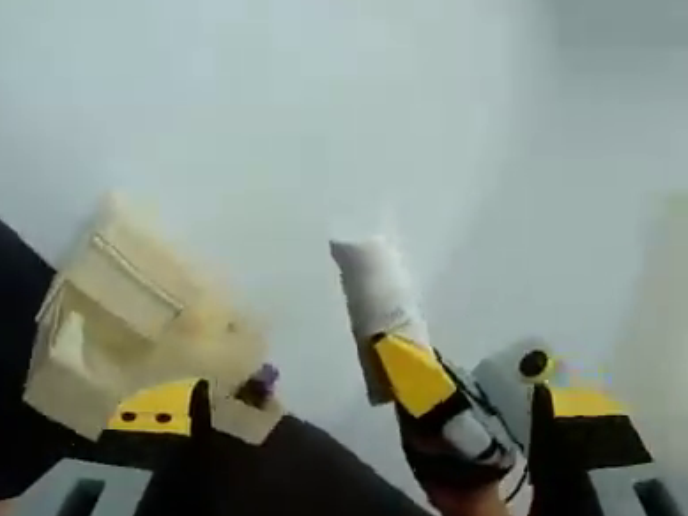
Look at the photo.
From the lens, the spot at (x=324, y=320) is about 79.0 cm away.
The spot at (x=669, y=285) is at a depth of 55.8 cm.
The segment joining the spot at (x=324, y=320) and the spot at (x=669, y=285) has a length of 75.0 cm.
